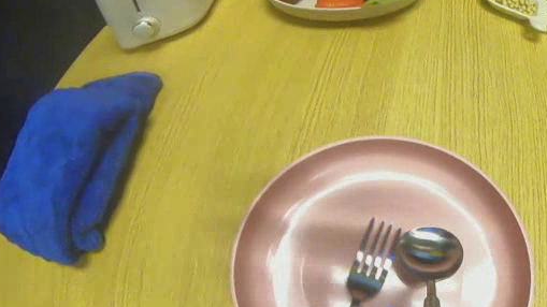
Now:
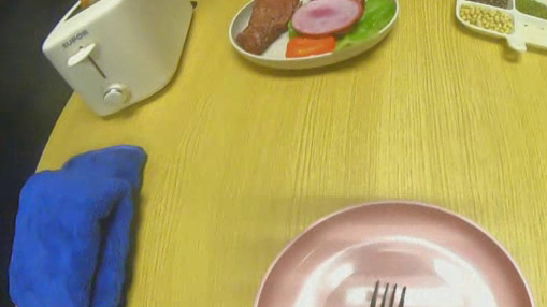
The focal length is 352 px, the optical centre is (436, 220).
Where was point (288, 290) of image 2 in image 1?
[276, 219]
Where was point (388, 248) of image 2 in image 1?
[386, 185]
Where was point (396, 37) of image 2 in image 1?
[422, 4]
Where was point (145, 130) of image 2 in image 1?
[165, 62]
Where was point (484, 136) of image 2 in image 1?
[497, 101]
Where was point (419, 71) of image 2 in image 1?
[442, 36]
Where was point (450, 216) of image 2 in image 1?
[454, 159]
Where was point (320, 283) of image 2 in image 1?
[311, 216]
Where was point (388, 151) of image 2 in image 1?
[401, 102]
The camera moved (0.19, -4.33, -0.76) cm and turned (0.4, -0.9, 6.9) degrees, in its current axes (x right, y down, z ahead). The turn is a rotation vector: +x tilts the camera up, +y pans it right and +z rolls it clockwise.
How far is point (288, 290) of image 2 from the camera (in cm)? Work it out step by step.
Match in image 1: (276, 219)
Lens distortion: too large to triangulate
Depth by eye ~ 22.9 cm
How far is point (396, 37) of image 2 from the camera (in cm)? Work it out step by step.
Match in image 1: (422, 4)
Lens distortion: too large to triangulate
Depth by eye ~ 35.7 cm
